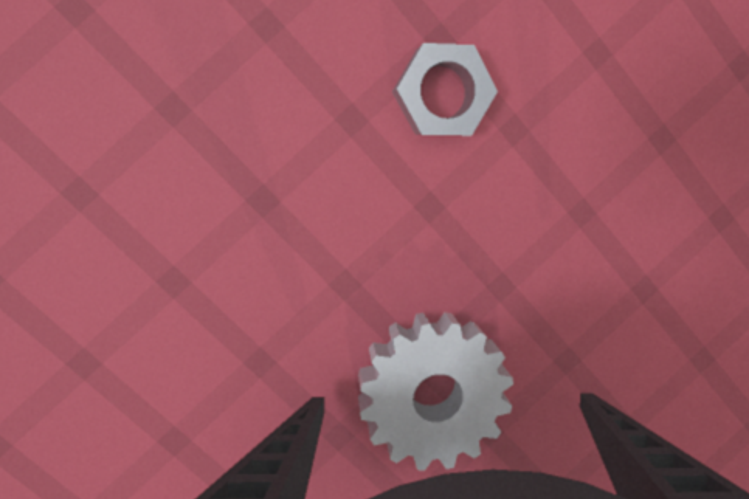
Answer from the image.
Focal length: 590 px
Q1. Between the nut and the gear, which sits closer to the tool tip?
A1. gear

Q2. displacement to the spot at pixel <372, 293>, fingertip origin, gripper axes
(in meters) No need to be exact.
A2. left by 0.02; up by 0.03; forward by 0.02

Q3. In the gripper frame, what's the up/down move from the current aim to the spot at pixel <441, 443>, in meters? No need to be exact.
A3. down by 0.02

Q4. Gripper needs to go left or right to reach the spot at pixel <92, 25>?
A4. left

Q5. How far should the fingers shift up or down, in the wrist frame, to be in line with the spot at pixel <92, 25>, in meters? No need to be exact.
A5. up by 0.11

